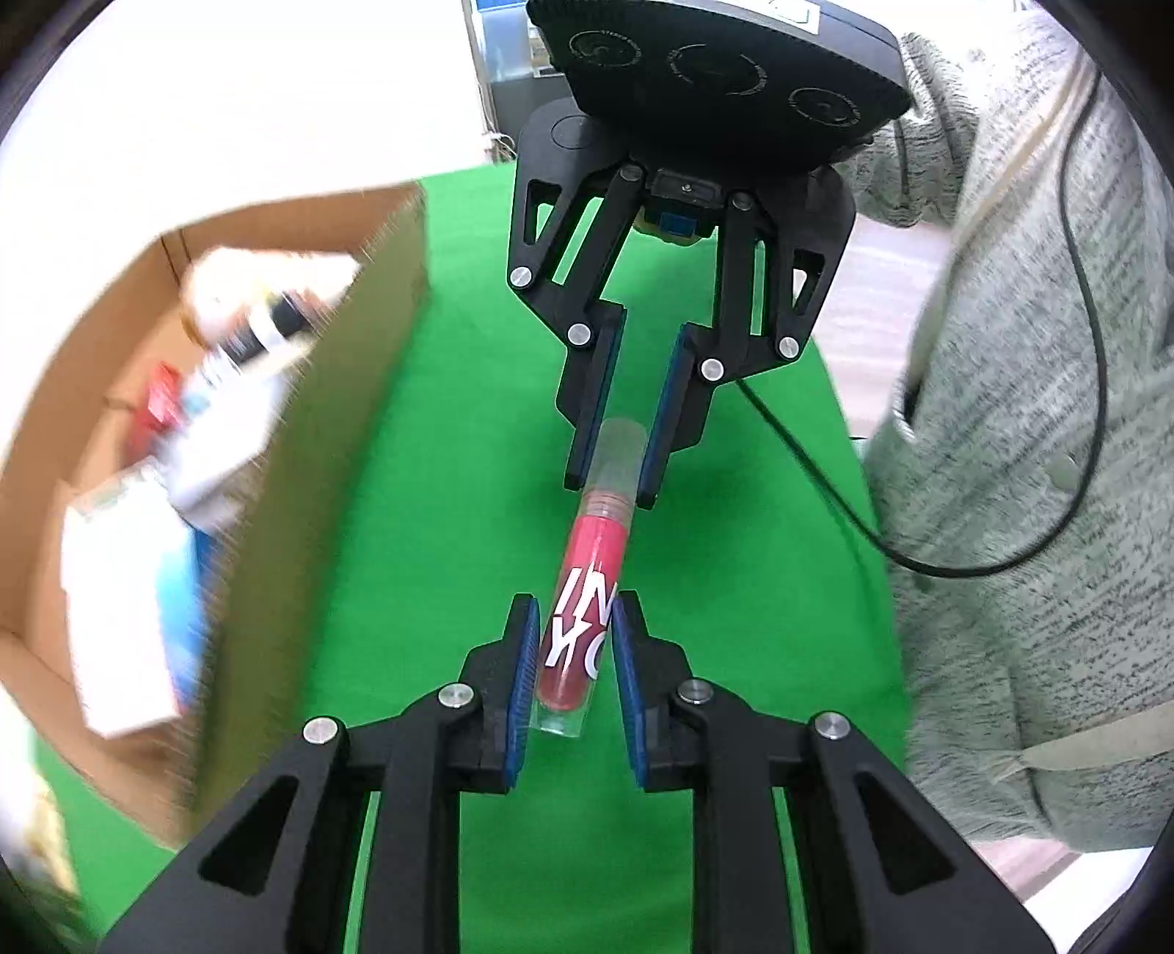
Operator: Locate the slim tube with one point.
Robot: (591, 558)
